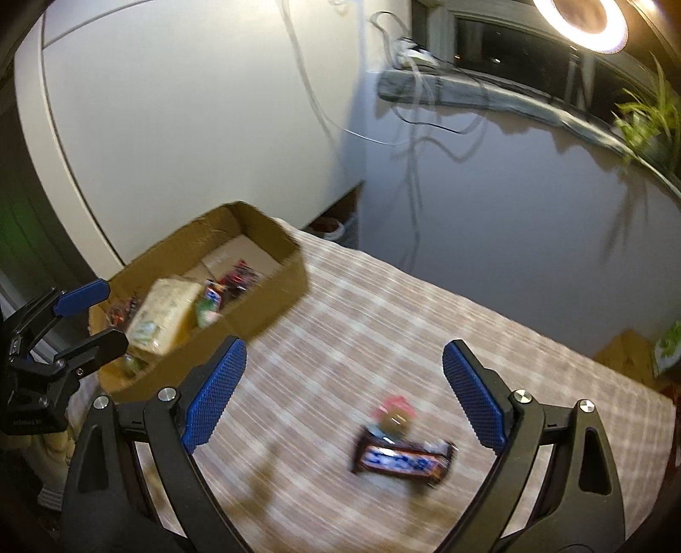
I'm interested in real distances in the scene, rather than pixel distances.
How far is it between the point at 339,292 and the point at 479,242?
1.677ft

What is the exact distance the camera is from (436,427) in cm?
18.5

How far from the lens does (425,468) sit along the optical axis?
5.84 inches

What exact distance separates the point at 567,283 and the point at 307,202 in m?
0.714

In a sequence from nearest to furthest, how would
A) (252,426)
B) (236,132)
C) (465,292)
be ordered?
(252,426)
(236,132)
(465,292)

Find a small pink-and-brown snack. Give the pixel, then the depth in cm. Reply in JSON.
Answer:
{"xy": [394, 415], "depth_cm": 17.8}

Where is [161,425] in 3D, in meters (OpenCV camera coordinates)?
(-0.051, 0.044, 0.050)

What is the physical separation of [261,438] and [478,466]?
0.624 ft

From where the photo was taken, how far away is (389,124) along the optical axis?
58.3cm

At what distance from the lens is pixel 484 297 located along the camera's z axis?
2.390ft

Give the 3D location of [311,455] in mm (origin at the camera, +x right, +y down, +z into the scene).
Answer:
(-26, 156, 176)

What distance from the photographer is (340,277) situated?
1.020 feet

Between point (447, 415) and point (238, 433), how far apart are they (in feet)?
0.613

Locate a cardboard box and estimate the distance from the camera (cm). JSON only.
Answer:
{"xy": [281, 294], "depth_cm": 25.9}

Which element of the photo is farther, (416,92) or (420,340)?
(416,92)

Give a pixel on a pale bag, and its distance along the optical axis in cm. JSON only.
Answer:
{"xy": [166, 315], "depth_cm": 22.3}

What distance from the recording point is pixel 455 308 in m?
0.269

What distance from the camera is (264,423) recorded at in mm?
196

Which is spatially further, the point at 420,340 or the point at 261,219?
the point at 261,219

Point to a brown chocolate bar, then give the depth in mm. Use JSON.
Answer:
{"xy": [404, 462], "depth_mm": 154}

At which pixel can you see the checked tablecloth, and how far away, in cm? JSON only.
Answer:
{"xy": [383, 323], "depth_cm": 26.3}

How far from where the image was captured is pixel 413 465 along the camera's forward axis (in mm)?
151
